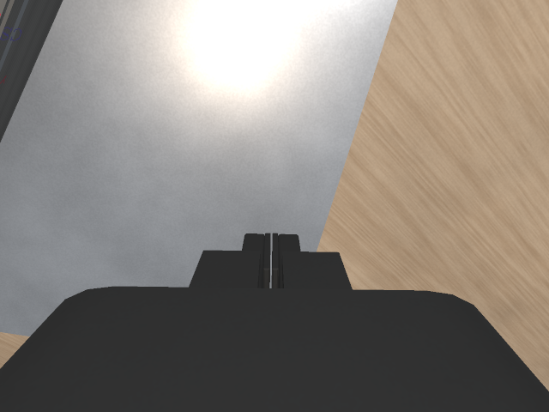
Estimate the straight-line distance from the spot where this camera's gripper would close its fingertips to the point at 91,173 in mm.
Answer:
82

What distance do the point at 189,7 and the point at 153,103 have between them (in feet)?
0.115

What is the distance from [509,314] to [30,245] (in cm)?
24.0

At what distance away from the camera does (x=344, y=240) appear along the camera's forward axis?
0.140 m

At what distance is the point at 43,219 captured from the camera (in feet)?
0.448

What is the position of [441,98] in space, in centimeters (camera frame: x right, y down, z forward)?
(6.2, -4.0, 11.3)

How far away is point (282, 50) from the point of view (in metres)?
0.107

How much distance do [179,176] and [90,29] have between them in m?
0.058

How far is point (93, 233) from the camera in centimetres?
13.9

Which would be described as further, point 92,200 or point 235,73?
point 92,200

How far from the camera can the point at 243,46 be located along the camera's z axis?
0.106 meters

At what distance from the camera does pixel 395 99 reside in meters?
0.114

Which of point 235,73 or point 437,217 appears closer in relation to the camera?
point 235,73

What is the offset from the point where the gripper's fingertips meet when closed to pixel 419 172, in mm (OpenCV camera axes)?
(61, -34, 3)

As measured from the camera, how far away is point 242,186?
12.9 centimetres

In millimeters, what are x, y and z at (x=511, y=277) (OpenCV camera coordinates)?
(116, 35, 148)

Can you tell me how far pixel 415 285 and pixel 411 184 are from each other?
55 millimetres

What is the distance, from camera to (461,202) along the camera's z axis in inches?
5.17

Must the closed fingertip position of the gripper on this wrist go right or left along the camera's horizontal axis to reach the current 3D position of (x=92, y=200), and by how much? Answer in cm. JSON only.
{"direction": "left", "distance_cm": 7.8}

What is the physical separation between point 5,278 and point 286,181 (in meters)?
0.148

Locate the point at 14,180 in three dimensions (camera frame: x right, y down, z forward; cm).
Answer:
(-11.0, -1.1, 12.9)

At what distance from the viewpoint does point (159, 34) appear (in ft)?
0.345

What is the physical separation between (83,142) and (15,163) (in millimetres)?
32
